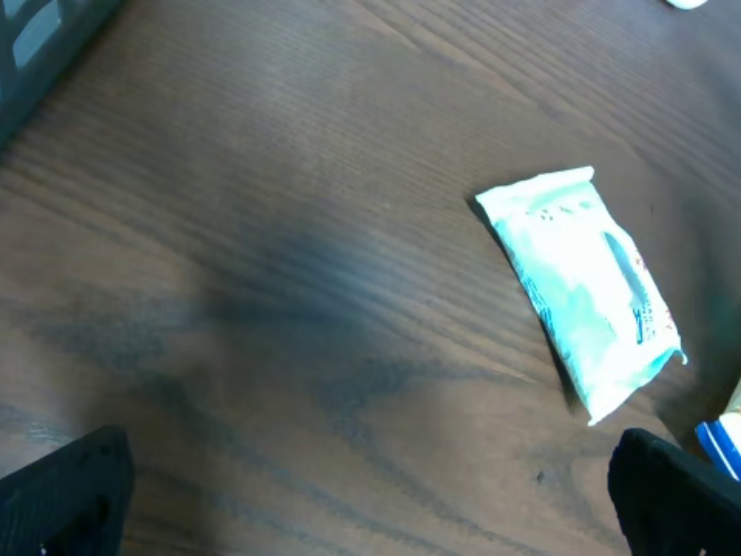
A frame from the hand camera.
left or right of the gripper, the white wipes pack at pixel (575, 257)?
right
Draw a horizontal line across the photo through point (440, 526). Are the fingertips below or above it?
Above.
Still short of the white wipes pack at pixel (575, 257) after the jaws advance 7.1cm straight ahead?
Yes.
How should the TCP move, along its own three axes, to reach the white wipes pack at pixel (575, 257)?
10.3cm right / 2.7cm down / 15.7cm forward.
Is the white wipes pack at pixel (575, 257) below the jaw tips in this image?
No.
